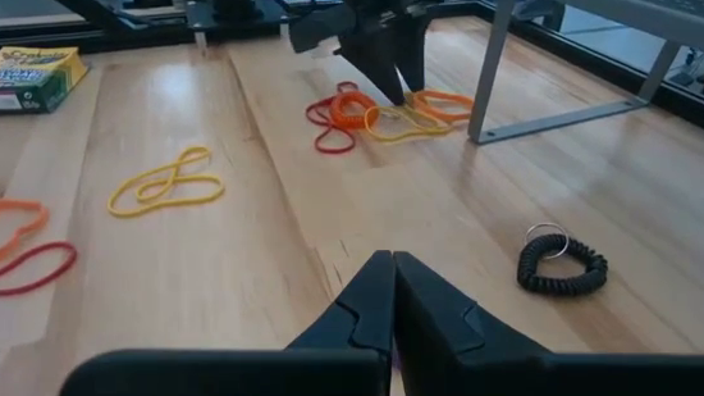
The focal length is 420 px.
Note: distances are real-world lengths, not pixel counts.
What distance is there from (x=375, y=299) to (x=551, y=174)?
0.937 ft

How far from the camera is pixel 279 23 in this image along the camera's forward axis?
0.537 m

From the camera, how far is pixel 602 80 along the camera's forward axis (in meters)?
0.459

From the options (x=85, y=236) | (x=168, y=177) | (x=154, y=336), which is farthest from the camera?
(x=168, y=177)

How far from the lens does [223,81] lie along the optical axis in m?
0.442

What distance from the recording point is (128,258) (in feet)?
0.806

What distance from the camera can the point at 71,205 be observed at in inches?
11.10

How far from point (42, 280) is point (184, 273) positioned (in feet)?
0.252

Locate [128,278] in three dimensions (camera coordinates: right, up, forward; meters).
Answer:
(-0.125, -0.045, 0.234)

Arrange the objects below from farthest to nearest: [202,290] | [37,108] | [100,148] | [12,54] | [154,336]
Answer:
[12,54] → [37,108] → [100,148] → [202,290] → [154,336]

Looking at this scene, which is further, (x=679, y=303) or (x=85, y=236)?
(x=85, y=236)

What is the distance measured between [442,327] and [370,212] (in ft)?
0.707

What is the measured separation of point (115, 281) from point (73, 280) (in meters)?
0.024

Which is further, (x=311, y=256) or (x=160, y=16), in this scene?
(x=160, y=16)

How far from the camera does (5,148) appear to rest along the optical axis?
33.6 cm

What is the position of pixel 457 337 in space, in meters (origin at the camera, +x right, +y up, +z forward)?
(0.016, -0.021, 0.062)

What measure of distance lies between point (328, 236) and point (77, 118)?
277mm

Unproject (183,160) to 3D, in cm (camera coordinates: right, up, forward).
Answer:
(-13.1, 2.9, 32.5)

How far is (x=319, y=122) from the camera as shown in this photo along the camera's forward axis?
0.371 metres

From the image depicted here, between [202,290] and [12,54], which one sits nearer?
[202,290]

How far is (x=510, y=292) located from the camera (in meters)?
0.228

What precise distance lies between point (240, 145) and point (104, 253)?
133 millimetres

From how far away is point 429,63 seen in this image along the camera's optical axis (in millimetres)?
491
